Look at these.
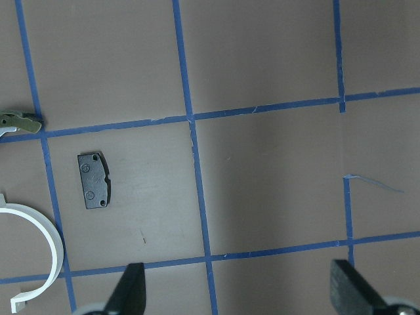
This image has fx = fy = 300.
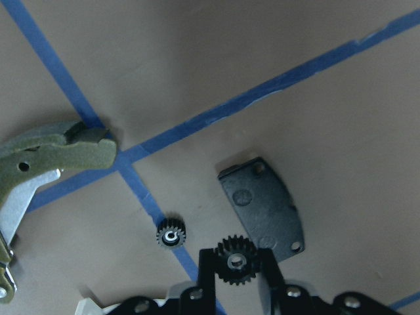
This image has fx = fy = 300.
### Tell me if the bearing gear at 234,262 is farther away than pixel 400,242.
No

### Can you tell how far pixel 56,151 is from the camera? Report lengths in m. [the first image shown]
0.491 metres

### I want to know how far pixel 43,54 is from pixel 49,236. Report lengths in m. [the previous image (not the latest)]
0.287 metres

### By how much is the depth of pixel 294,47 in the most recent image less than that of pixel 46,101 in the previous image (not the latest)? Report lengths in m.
0.288 metres

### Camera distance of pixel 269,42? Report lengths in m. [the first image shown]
0.472 metres

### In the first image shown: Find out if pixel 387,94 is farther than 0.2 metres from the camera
Yes

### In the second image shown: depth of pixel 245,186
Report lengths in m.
0.213 metres

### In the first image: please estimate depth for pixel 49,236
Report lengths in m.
0.486 metres

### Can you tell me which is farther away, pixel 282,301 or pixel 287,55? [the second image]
Pixel 287,55

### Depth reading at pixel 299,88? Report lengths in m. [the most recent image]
0.203 metres

